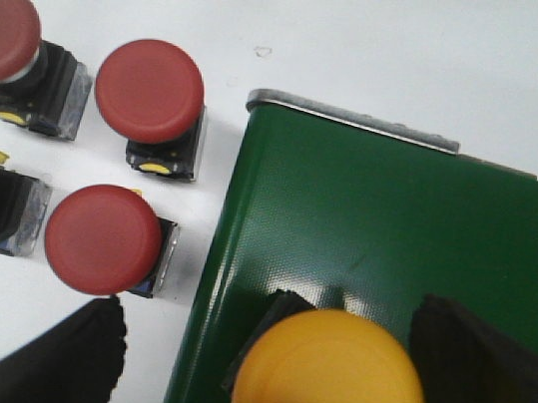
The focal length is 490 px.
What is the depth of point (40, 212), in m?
0.232
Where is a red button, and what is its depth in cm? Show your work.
Position in the image: (148, 80)
Endpoints: (96, 91), (203, 91)
Size in pixels = 203 - 96 = 107 px
Real size: about 3.7 cm
Depth = focal length * real size / size in pixels = 490 * 3.7 / 107 = 16.9 cm
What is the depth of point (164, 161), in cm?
20.7
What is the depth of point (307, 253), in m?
0.175
